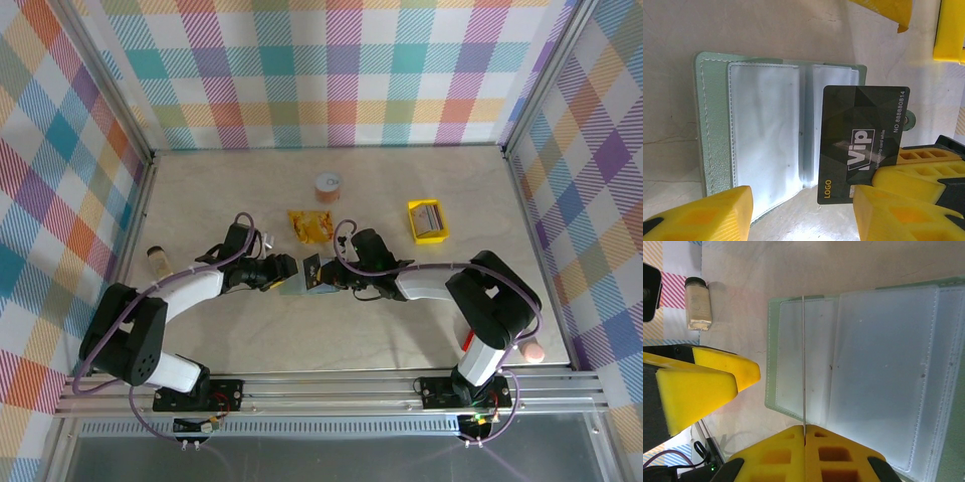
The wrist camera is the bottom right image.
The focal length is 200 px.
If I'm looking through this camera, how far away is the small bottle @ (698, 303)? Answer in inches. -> 15.5 in
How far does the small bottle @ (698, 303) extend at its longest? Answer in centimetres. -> 11.1 cm
